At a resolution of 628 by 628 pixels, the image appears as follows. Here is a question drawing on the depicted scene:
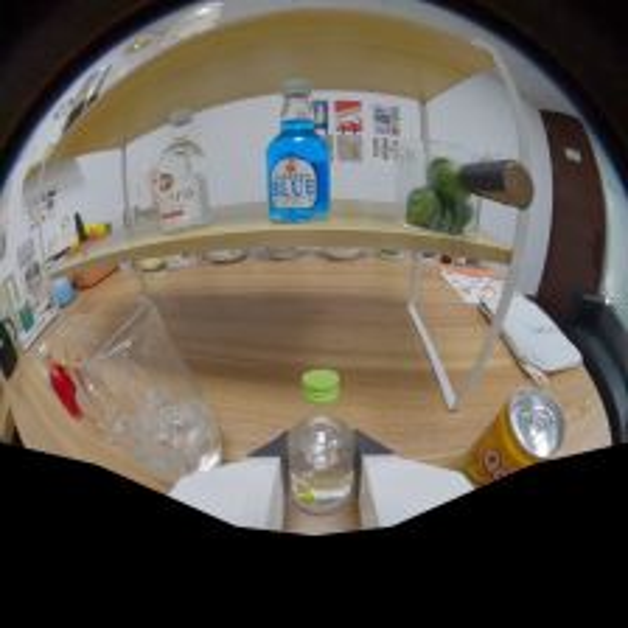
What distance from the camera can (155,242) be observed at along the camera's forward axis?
13.1 cm

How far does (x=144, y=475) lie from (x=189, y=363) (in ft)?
0.503

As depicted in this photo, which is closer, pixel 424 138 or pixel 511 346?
pixel 424 138

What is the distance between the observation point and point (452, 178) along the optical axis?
3.88 inches

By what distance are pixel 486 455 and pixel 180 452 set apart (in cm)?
17.1

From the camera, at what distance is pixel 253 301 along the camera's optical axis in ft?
1.298

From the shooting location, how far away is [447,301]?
385 millimetres

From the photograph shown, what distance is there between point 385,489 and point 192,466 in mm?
114

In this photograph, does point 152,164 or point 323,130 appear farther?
point 323,130

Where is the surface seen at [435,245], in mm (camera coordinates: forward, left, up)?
(120, -67, 39)

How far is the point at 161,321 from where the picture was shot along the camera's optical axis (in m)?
0.103

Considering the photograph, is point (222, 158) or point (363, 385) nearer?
point (363, 385)

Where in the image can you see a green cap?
[321, 388]

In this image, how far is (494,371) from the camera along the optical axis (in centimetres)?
23.4

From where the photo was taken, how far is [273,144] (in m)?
0.117

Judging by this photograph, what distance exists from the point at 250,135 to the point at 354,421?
6.736 ft

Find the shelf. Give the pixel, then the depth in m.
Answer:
[281, 231], 0.124 m

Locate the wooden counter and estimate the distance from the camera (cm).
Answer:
(323, 323), 33.4 cm

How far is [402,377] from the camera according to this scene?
242 millimetres

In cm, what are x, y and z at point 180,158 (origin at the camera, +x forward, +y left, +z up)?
(11.8, 8.8, 10.4)
